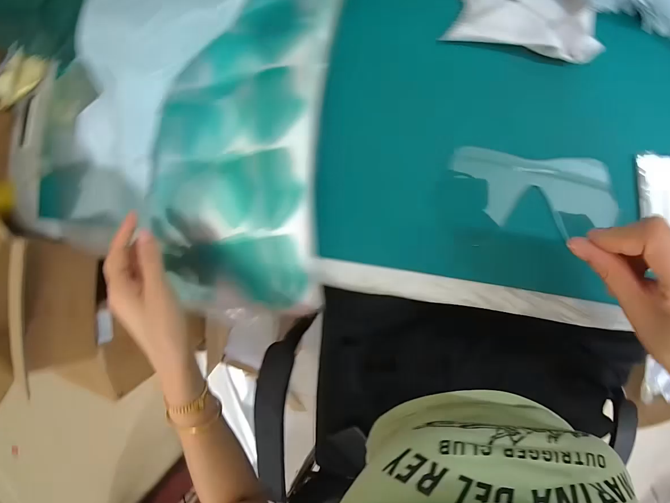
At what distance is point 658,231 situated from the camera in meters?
0.11

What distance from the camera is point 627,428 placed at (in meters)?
0.31

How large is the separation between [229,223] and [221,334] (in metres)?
0.74

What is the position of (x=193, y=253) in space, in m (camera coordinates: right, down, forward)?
(-0.139, 0.000, 0.326)

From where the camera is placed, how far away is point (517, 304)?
0.26 m

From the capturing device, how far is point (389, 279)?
283 mm

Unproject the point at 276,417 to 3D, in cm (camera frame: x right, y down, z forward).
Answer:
(-8.7, 22.0, 43.7)

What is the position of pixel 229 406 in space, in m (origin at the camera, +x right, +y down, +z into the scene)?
(-0.375, 0.502, 1.066)

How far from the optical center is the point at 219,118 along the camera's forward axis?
0.936 feet

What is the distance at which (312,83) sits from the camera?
0.855 ft

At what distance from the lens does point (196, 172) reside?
0.987 ft

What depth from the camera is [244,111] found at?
277 millimetres

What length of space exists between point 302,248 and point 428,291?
0.11 meters

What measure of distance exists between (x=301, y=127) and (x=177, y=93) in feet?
0.48

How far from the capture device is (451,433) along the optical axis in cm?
22.1
